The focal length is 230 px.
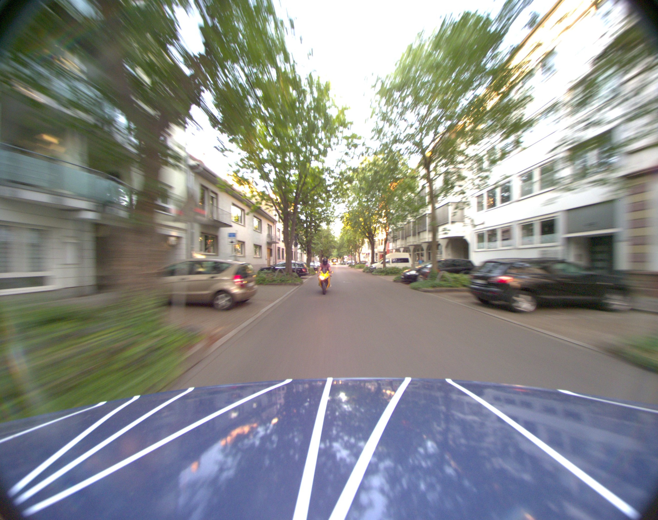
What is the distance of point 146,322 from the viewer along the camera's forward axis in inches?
127

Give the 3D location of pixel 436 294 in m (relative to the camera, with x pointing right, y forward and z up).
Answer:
(5.14, 11.14, -1.54)

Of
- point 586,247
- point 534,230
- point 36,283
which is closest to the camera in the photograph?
point 36,283

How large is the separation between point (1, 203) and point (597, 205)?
20187 millimetres

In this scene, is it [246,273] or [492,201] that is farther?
[492,201]

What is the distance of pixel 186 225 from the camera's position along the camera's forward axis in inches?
178

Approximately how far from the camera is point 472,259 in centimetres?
1844

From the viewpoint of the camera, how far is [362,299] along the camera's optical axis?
968 cm

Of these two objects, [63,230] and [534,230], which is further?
[534,230]

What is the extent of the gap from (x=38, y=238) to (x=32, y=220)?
652 millimetres

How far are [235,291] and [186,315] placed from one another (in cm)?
163

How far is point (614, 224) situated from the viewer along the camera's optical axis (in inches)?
360

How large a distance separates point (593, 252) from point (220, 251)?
22188 mm

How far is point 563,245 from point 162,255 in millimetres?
21164

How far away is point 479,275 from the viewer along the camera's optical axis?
7.61 metres

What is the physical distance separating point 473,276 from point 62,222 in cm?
1356

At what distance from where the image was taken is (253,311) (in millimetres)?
7658

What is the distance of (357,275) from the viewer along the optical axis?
24.4 meters

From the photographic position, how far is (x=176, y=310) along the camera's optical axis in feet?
14.5

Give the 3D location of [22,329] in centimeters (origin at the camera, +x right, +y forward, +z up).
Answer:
(-410, 308, -89)

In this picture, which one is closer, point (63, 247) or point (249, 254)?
point (63, 247)

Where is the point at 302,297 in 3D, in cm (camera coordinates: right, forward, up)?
(-126, 1060, -161)

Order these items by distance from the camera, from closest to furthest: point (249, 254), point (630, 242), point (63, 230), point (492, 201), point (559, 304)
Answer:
point (559, 304), point (63, 230), point (630, 242), point (492, 201), point (249, 254)
